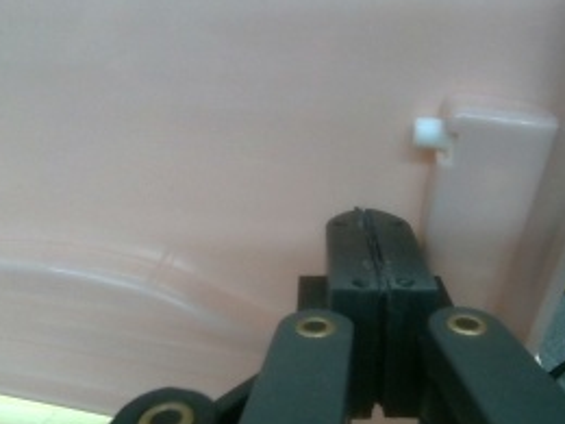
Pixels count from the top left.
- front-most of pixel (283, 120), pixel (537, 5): Pixel (537, 5).
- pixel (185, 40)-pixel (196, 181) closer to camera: Pixel (185, 40).
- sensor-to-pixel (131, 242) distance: 17.5 centimetres.
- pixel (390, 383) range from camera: 8.1 centimetres.
